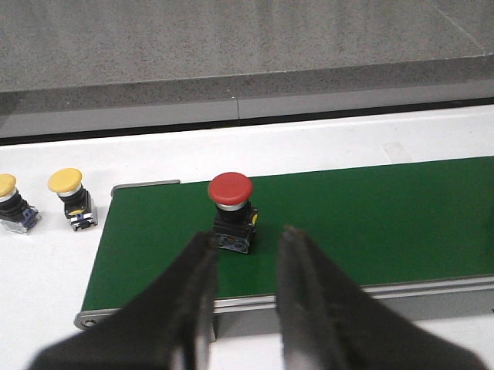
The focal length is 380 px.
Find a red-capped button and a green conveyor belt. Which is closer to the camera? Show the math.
Red-capped button: pixel (230, 188), depth ≈ 33.4 cm
Green conveyor belt: pixel (414, 221), depth ≈ 37.4 cm
Comparison: 33.4 < 37.4
Answer: red-capped button
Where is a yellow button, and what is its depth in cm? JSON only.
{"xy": [65, 180], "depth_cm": 43.8}
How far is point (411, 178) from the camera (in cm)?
41.7
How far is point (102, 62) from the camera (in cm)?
60.6
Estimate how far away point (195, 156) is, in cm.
57.5
